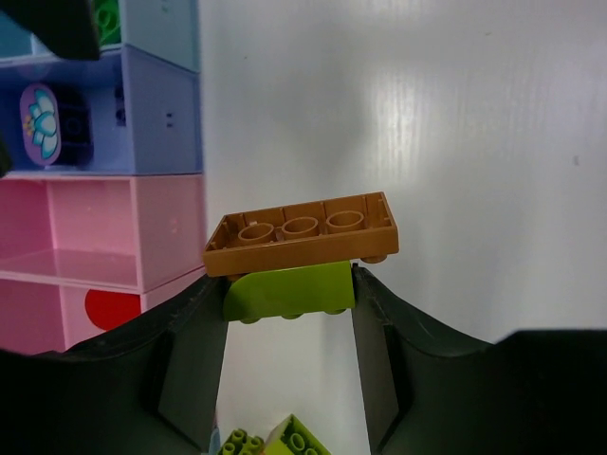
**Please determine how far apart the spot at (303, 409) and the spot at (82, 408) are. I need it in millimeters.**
276 mm

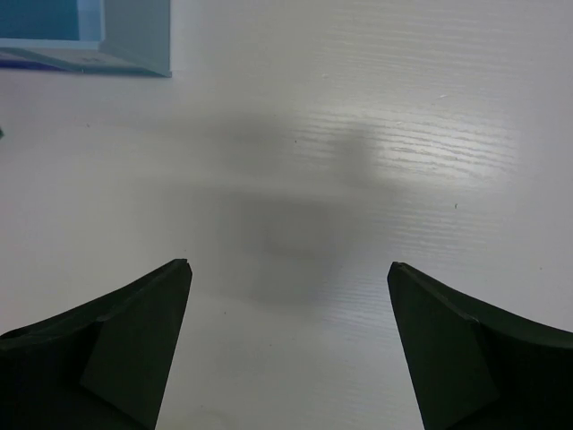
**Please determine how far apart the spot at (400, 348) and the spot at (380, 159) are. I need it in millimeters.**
137 mm

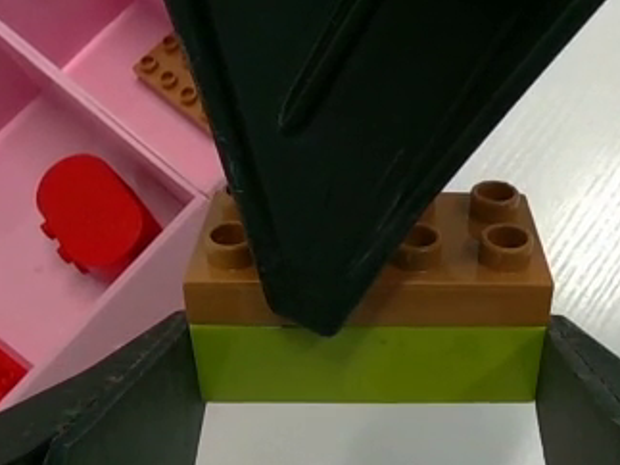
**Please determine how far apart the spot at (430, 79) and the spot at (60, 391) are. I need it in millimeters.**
68 mm

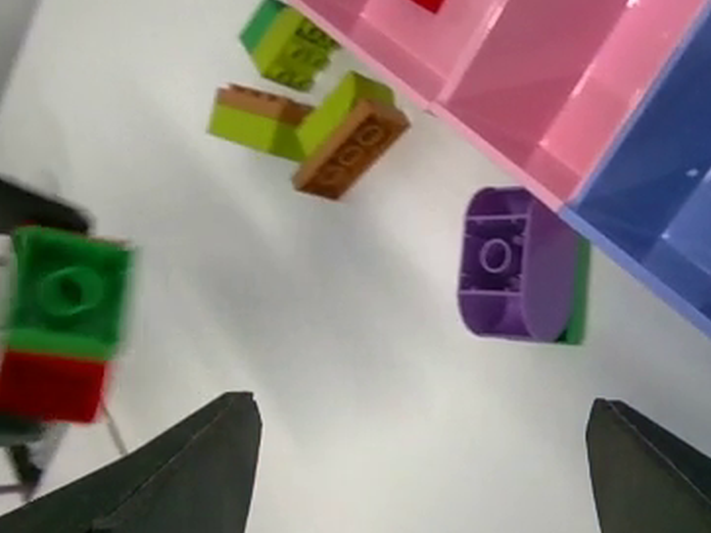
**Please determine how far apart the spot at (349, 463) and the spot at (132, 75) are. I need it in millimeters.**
367 mm

